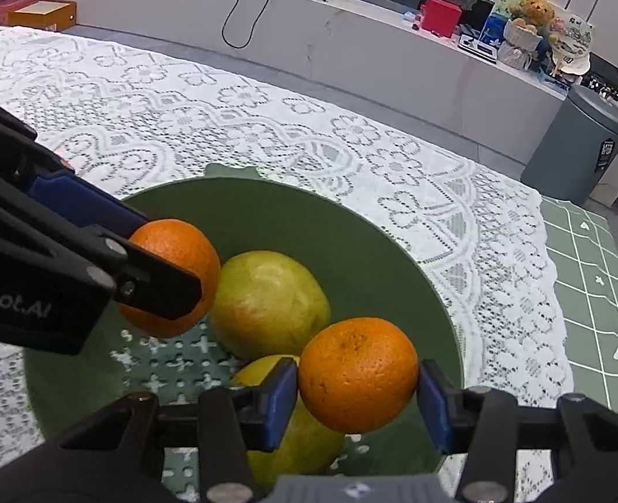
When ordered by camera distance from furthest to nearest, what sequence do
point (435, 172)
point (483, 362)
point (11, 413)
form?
point (435, 172) > point (483, 362) > point (11, 413)

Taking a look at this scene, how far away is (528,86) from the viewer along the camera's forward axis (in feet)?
4.202

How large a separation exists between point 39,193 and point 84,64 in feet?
1.549

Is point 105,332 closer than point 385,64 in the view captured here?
Yes

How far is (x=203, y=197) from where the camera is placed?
0.241 metres

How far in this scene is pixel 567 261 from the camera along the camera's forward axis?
40.0 centimetres

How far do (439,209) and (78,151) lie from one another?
0.351 m

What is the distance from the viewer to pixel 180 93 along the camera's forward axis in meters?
0.468

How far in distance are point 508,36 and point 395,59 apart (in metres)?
0.443

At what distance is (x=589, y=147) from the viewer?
111.0 cm

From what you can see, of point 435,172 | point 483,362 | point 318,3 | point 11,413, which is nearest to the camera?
point 11,413

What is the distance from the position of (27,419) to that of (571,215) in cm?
57.4

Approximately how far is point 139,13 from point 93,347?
178.8 centimetres

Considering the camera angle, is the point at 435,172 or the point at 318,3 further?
the point at 318,3

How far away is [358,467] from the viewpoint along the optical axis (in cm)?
20.4

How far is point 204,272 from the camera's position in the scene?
0.534 feet

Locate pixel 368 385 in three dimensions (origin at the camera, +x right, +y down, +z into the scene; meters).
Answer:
(0.018, 0.041, 0.129)

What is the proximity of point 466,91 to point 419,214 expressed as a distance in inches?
47.06

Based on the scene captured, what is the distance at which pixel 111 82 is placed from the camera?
46.6 cm

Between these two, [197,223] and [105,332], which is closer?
[105,332]

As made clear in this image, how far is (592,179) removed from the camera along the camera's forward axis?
1181 millimetres

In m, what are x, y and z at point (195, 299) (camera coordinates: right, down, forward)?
(-0.041, 0.017, 0.152)

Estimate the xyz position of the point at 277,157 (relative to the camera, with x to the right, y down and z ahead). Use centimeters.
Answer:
(-3.1, -9.0, 41.3)
